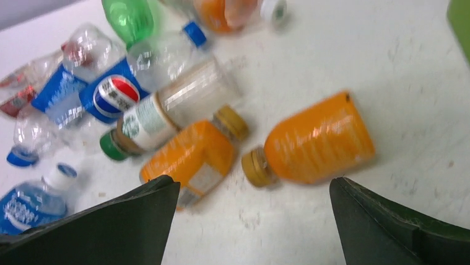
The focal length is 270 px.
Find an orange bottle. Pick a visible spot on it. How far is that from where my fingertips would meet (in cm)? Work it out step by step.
Where the fingertips would meet: pixel (253, 181), depth ≈ 14.9 cm
Orange bottle: pixel (317, 144), depth ≈ 21.9 cm
Ahead = object depth − fingertip depth = 21.9 − 14.9 = 7.0 cm
Right of the fingertips ≈ 5.1 cm
Down from the fingertips ≈ -2.2 cm
Straight-line distance = √(ahead² + right² + down²) = √(7.0² + 5.1² + (-2.2)²) = 8.9 cm
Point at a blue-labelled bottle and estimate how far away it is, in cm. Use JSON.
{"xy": [31, 206], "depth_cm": 31.7}
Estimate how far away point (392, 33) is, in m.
0.28
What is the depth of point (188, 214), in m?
0.30
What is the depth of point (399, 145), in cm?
25.3
